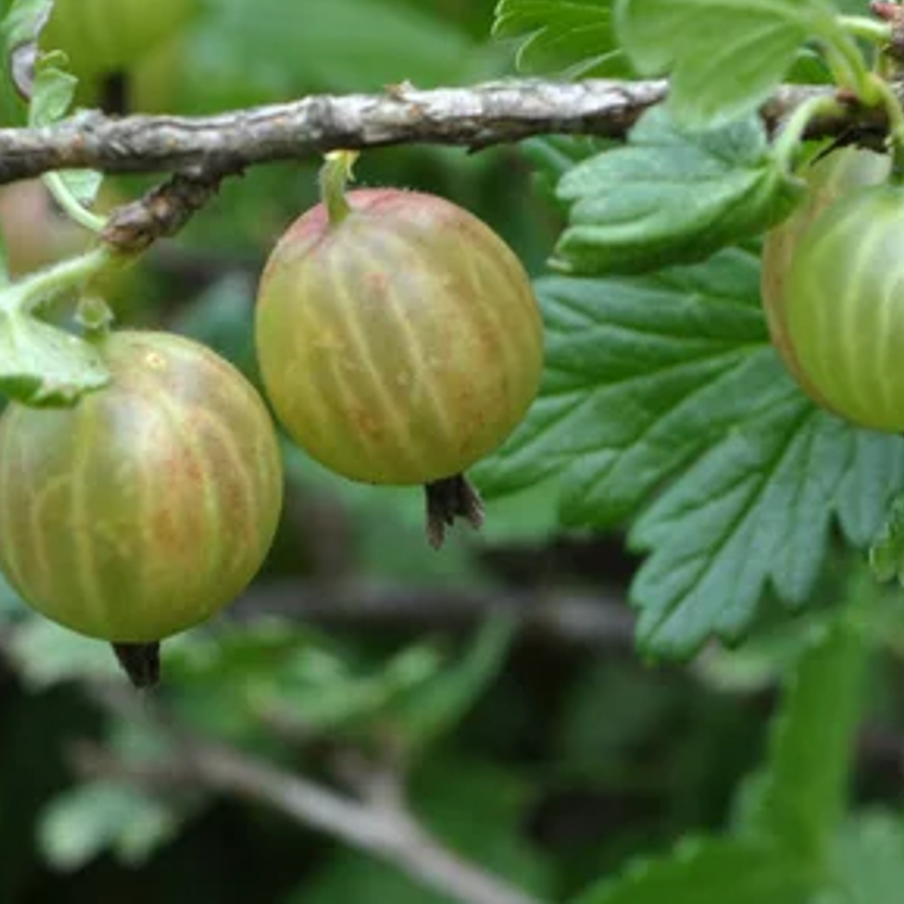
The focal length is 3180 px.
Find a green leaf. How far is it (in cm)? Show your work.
Pixel: (692, 448)
Opposite edges: (552, 279), (811, 589)
Span in pixels = √((811 - 552)² + (589 - 279)²) = 404 px
Real span ≈ 3.1 cm
Depth = focal length · real span / span in pixels = 3180 · 3.1 / 404 = 24.4 cm
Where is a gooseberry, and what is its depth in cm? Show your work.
Pixel: (398, 342)
Opposite edges: (330, 167), (473, 523)
Span in pixels = √((473 - 330)² + (523 - 167)²) = 384 px
Real span ≈ 2.4 cm
Depth = focal length · real span / span in pixels = 3180 · 2.4 / 384 = 19.9 cm
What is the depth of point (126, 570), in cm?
19.5
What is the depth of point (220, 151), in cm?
19.1
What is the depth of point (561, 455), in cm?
24.5
